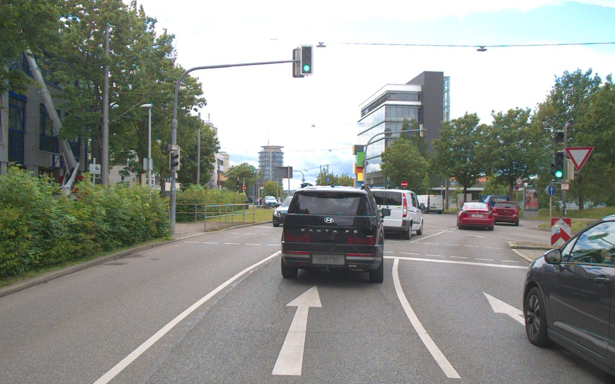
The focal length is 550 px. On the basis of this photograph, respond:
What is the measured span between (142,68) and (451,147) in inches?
1314

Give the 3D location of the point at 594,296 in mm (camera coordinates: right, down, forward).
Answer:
(2480, 861, 4780)

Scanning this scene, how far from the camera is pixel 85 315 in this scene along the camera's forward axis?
738 cm

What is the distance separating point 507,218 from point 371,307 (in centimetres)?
2868

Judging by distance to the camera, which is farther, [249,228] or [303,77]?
[249,228]

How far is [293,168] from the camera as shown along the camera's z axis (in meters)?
44.8

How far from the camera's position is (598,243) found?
16.4 ft

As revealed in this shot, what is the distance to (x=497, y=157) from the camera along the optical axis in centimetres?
5042

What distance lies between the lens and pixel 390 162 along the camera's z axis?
242ft

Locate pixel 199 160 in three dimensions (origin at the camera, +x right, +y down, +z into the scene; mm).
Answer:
(-12809, -3635, 65974)

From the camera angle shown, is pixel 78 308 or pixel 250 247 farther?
pixel 250 247

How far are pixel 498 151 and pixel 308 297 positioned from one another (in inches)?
1744

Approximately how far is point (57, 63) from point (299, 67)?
19077 millimetres

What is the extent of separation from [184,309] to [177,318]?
643 millimetres

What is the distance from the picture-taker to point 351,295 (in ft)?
28.8

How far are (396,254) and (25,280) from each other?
931 cm

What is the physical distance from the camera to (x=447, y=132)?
190 feet

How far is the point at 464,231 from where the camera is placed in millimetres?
27573

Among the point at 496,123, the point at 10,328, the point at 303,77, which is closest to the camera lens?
the point at 10,328

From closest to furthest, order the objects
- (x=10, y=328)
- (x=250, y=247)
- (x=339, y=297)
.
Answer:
(x=10, y=328)
(x=339, y=297)
(x=250, y=247)

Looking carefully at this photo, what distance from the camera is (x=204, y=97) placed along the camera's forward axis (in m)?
47.8

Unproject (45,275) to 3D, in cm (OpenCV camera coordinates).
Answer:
(-491, 149, 1038)

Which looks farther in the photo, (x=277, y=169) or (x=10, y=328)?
(x=277, y=169)
